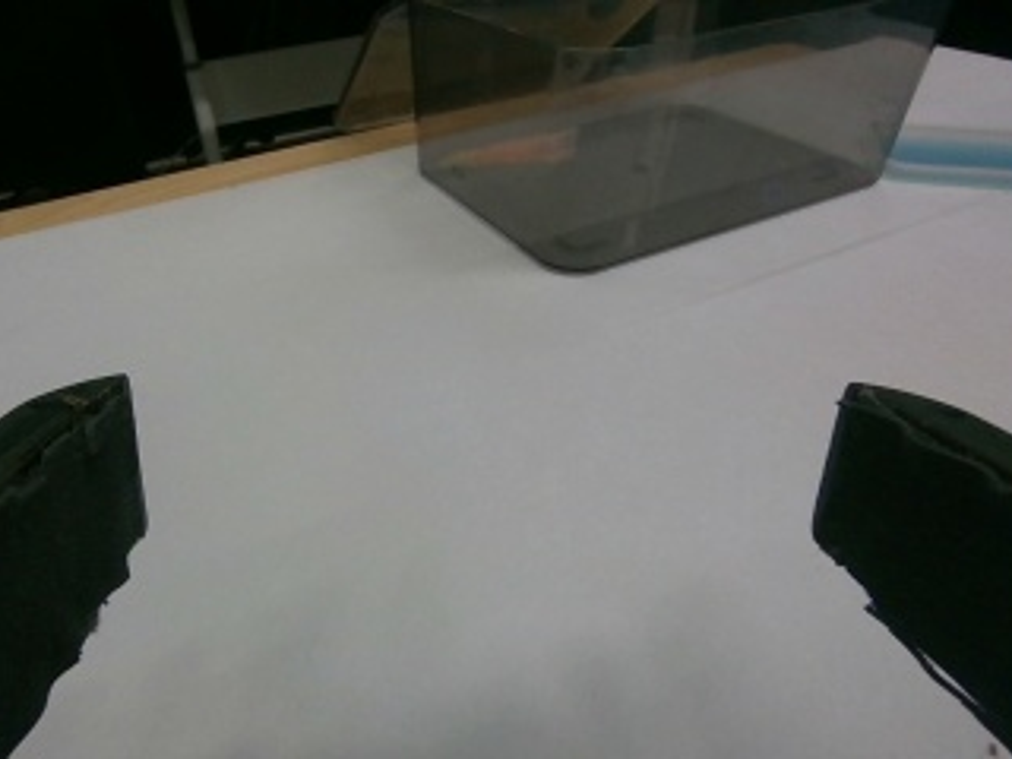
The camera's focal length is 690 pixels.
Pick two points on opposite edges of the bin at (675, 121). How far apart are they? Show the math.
Real span ≈ 25.9 cm
Opposite edges: (415, 135), (896, 135)
Span in the image = 896 − 415 = 481 px
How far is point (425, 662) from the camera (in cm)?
17.7
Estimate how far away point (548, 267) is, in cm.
32.8
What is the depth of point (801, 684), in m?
0.167
